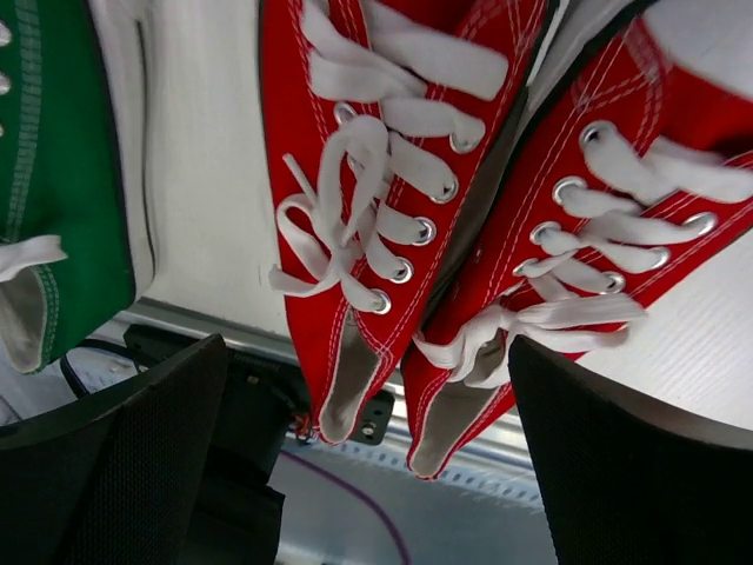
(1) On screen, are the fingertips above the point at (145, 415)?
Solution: yes
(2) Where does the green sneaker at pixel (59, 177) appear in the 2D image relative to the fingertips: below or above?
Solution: above
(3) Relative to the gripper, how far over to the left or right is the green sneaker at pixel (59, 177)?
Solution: left: 12.4 cm
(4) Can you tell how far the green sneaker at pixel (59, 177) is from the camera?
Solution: approx. 18.3 cm
